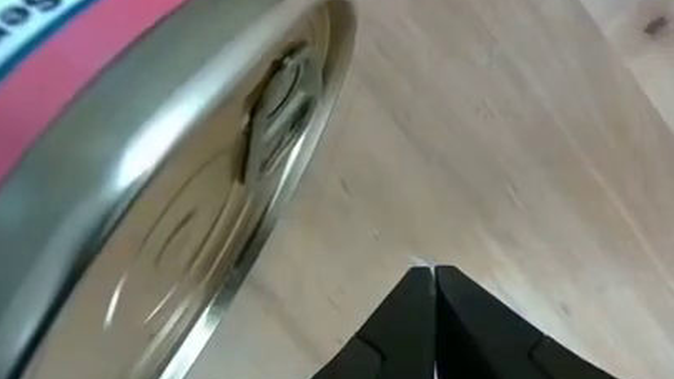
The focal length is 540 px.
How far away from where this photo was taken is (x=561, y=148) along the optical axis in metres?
0.110

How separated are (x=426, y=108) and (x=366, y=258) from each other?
0.035 meters

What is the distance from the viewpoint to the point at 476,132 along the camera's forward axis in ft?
0.364

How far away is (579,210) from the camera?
11.3 cm

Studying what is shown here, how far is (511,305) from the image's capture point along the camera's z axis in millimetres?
119

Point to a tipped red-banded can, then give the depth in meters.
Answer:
[112, 158], 0.053 meters

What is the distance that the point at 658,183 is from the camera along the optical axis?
0.360ft

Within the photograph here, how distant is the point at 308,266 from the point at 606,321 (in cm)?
6.9

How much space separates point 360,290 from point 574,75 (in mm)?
65

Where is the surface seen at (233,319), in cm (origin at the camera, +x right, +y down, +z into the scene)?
(-2.3, 3.0, 12.6)

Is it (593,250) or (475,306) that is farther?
(593,250)

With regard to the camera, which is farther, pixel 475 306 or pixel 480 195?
pixel 480 195

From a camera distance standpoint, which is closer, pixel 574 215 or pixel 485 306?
pixel 485 306

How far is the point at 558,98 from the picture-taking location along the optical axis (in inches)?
4.24

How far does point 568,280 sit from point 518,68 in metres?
0.048

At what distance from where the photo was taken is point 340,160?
115 mm

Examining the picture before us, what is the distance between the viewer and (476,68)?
108mm

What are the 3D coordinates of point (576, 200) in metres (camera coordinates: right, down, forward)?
(0.052, 0.002, 0.112)
